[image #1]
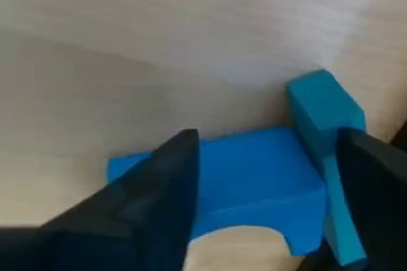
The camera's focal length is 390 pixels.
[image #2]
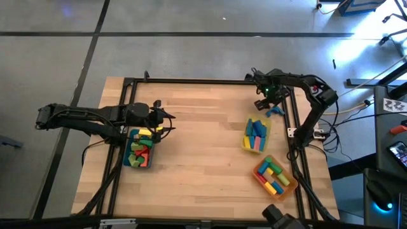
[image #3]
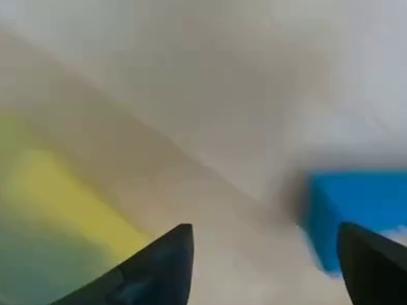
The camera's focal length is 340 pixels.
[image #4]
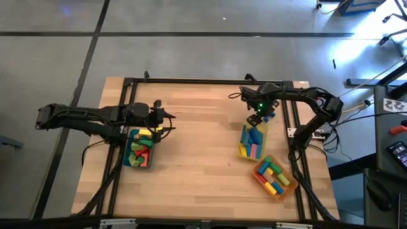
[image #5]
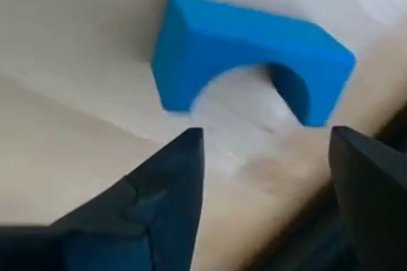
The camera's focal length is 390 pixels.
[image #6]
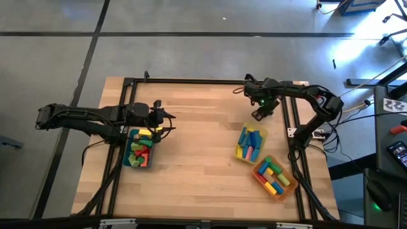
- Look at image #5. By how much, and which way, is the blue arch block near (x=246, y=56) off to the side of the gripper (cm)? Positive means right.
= -0.4
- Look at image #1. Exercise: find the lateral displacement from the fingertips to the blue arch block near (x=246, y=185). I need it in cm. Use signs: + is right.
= -0.5
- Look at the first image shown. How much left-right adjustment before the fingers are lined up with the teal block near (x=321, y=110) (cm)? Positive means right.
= 1.7
